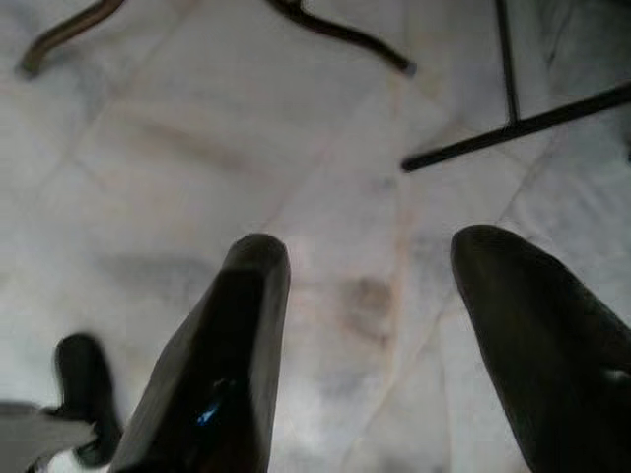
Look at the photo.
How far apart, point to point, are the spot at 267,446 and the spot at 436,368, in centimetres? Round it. That's roughly 64 cm.
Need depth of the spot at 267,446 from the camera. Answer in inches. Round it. Roughly 3 in from the viewpoint.
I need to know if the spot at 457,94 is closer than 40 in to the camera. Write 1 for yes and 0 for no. 1
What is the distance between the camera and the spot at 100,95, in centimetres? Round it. It's about 62 cm away.
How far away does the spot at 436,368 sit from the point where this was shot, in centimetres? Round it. It's roughly 65 cm from the lens.
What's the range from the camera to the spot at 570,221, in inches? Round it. 28 in from the camera.
